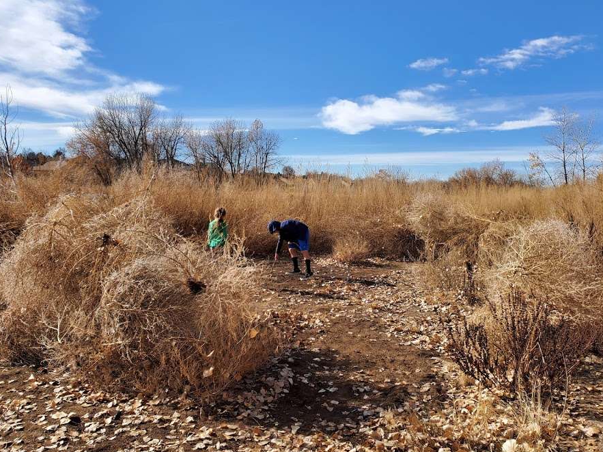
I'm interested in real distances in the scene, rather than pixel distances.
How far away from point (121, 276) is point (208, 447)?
1.58 meters

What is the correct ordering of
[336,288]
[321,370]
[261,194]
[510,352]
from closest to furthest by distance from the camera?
[510,352] → [321,370] → [336,288] → [261,194]

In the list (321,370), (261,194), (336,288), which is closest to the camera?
(321,370)

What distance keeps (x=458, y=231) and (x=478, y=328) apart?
791cm

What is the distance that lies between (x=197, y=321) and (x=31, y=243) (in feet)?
6.69

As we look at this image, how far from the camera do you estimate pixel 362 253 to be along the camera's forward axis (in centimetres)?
1092

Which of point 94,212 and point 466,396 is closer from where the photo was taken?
point 466,396

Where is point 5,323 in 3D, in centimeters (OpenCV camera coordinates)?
(-322, 107, 459)

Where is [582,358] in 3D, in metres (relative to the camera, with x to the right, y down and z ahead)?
(2.78, 1.31, 4.04)

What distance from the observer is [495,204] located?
12183mm

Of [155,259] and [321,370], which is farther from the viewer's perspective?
[321,370]

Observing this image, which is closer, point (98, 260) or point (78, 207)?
point (98, 260)

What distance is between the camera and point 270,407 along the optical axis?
12.5 ft

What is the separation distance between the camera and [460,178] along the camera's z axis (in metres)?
18.0

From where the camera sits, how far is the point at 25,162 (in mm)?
14212

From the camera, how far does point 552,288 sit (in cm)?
480

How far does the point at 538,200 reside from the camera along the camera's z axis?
35.6 feet

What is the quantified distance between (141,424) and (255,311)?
4.67ft

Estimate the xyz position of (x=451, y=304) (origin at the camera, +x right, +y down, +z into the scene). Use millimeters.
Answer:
(2376, 1237, 6518)

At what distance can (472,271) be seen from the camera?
6789 millimetres

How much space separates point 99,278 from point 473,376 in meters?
3.59

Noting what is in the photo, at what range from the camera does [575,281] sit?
15.7 ft

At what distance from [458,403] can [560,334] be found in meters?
1.11
